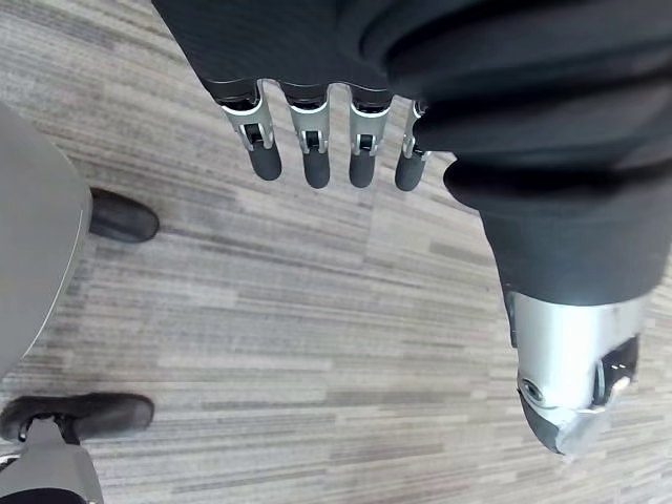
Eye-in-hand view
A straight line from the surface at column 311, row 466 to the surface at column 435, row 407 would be 31.6 cm long.
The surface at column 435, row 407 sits 76.7 cm from the camera.
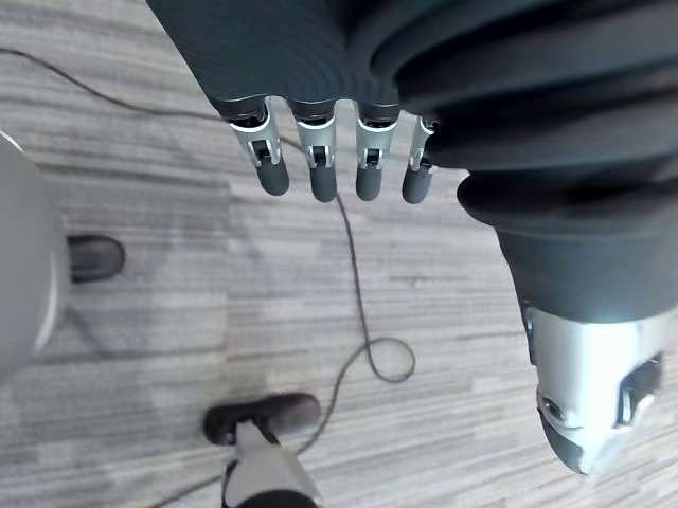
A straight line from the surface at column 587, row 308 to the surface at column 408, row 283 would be 62.2 cm long.
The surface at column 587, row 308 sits 9.7 cm from the camera.
